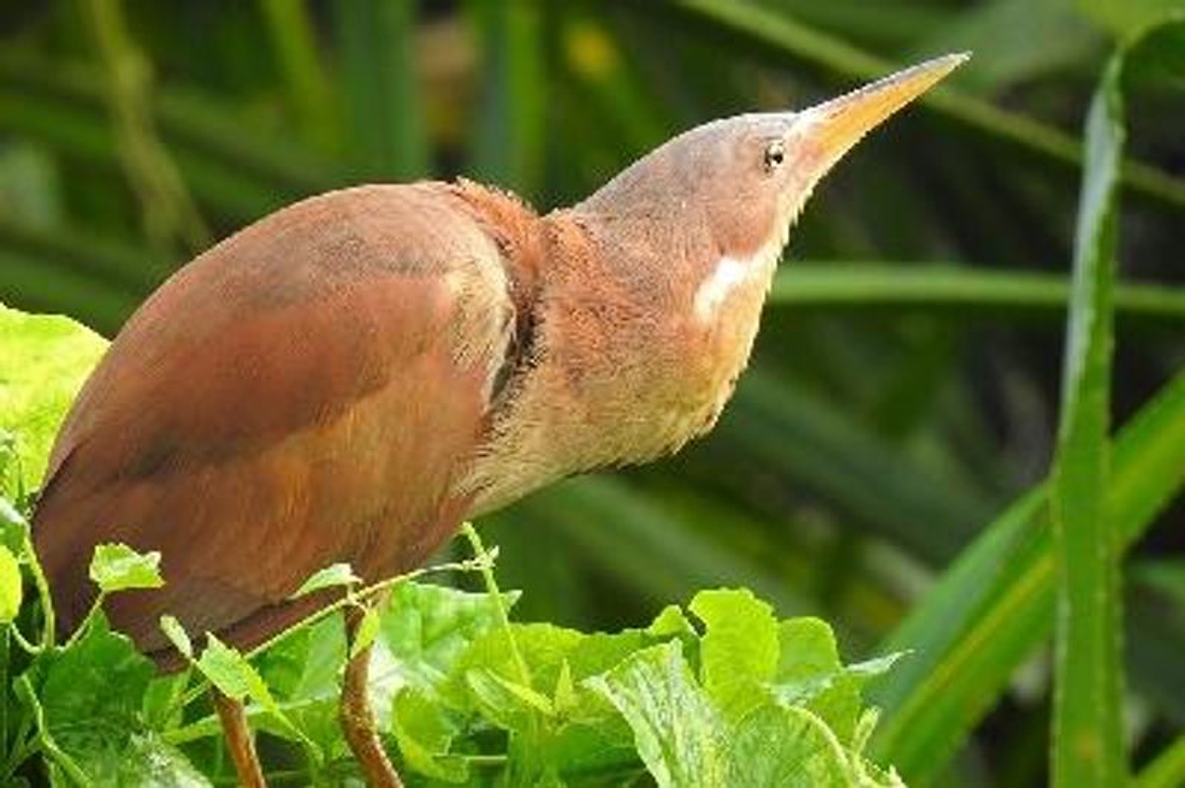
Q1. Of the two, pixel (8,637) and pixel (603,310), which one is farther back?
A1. Pixel (603,310).

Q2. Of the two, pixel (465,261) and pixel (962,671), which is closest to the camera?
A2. Pretty sure it's pixel (465,261).

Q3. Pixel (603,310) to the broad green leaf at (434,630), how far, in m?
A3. Estimated: 0.15 metres.

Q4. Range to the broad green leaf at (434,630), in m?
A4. 1.32 metres, roughly.

